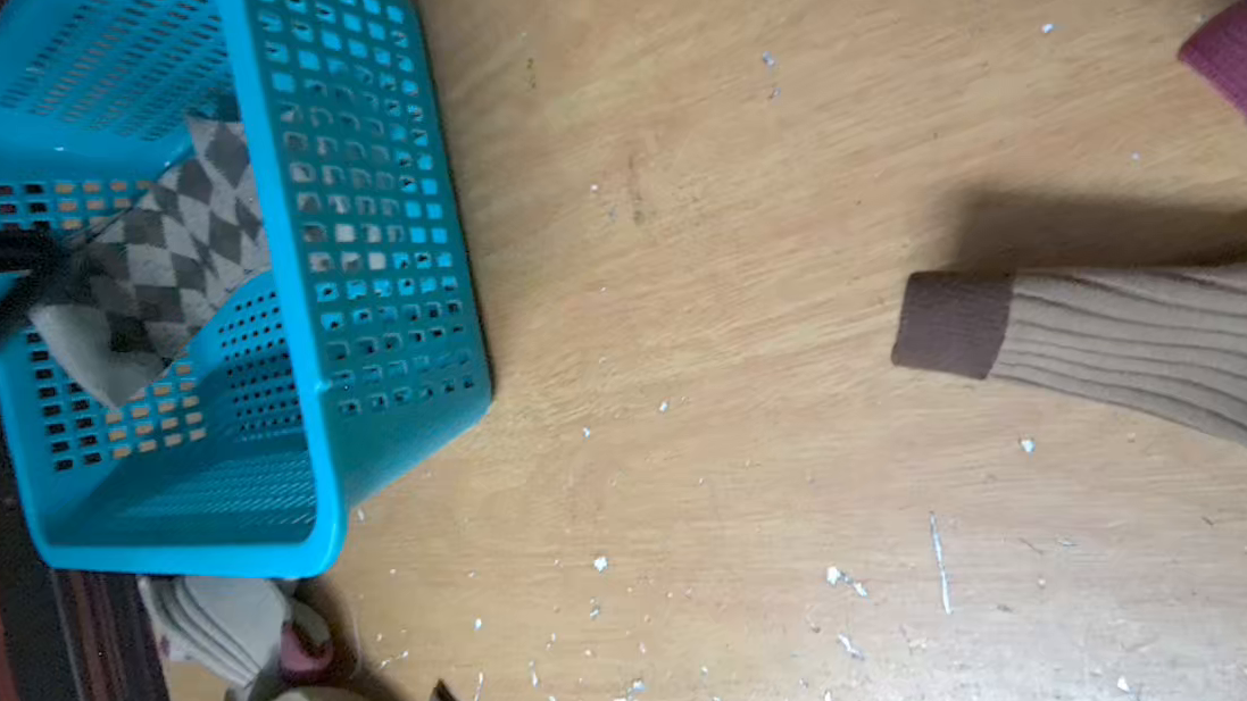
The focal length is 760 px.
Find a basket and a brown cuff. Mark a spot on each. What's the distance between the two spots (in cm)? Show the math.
Basket: pixel (181, 3), depth ≈ 36.5 cm
Brown cuff: pixel (954, 316), depth ≈ 21.1 cm
Difference in the image plane ≈ 35.2 cm
Depth difference = 36.5 - 21.1 = 15.4 cm
Total distance = √(difference in the image plane² + depth difference²) = √(35.2² + 15.4²) = 38.4 cm
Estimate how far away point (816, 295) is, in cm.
27.0
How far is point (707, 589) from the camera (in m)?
0.312
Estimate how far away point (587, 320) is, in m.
0.329
